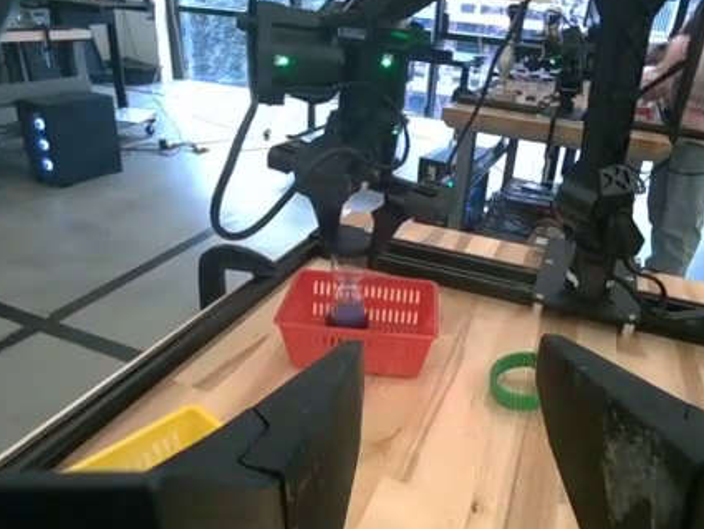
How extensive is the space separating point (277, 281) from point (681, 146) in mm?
1571

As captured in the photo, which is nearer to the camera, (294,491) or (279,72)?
(294,491)

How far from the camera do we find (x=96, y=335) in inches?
82.39

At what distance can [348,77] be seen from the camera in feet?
1.469

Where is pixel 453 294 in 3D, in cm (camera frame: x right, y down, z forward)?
(13.0, 3.8, 67.7)

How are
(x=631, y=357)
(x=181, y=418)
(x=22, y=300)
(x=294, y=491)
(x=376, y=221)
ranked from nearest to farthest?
(x=294, y=491) < (x=181, y=418) < (x=376, y=221) < (x=631, y=357) < (x=22, y=300)

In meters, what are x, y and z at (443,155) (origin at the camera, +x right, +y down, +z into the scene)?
(0.452, -0.538, 2.611)

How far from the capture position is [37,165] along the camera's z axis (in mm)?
3489

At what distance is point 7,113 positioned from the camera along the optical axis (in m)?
3.826

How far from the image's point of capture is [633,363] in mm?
547

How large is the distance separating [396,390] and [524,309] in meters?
0.230

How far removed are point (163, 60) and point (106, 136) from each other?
7.103ft

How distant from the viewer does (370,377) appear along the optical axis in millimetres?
524

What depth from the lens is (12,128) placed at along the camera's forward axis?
391.7 centimetres

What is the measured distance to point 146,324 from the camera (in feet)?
7.112

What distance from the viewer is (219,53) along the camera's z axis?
17.651 feet

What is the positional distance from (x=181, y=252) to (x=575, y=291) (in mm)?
2374

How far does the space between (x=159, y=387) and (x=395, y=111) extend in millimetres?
323

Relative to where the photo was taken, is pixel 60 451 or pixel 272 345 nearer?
pixel 60 451

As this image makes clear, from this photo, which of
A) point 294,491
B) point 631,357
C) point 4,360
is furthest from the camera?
point 4,360

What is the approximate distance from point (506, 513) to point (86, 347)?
196.0 centimetres

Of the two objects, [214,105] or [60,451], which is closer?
[60,451]

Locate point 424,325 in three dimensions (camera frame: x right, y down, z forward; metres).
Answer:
(0.077, 0.064, 0.559)
